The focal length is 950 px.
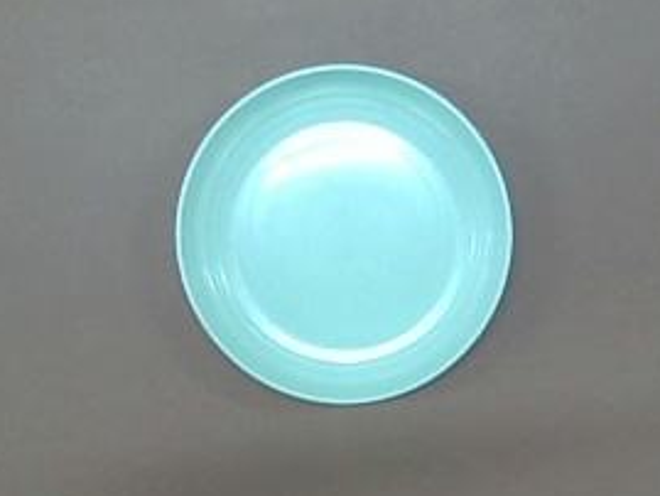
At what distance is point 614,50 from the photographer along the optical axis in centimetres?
58.2

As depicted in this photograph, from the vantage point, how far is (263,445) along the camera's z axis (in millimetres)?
592

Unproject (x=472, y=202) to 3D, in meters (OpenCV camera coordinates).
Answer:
(0.085, -0.025, 0.573)

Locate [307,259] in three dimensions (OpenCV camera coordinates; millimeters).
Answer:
(-13, 8, 583)

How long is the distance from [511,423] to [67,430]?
28.1 centimetres

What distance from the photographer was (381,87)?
0.565 metres

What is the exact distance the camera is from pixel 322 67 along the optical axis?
23.07 inches

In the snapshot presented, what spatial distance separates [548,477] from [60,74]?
1.274 feet

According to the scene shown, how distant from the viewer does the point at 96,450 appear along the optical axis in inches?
23.39

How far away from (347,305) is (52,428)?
0.663ft

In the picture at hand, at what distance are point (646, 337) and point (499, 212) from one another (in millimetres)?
126

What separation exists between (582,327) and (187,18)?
302mm

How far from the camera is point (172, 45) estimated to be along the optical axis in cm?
58.8

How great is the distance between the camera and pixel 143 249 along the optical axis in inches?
23.26

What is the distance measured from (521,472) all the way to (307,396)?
14.6 centimetres

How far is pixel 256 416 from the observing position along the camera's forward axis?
59.1 cm

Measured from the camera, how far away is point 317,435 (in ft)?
1.939

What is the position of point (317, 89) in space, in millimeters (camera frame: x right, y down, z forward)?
(-7, -89, 568)
